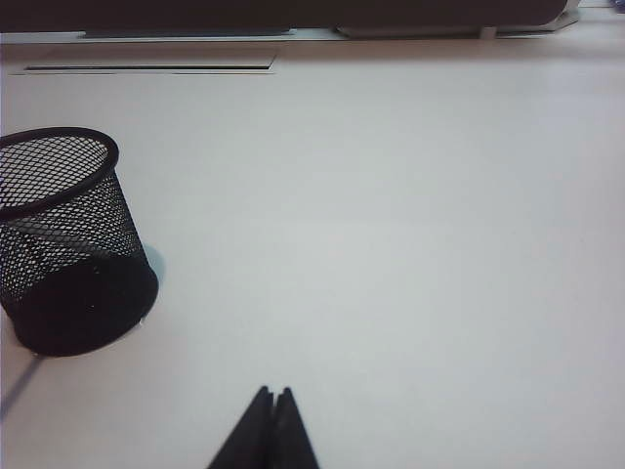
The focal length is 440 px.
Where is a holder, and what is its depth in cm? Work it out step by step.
Location: (63, 245)
Opposite edges: (79, 128), (79, 354)
Apparent span = 354 - 128 = 226 px
True span ≈ 12.8 cm
Distance = focal length × true span / apparent span = 440 × 12.8 / 226 = 24.9 cm
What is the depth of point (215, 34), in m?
0.751
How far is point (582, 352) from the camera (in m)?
0.240
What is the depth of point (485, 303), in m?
0.270
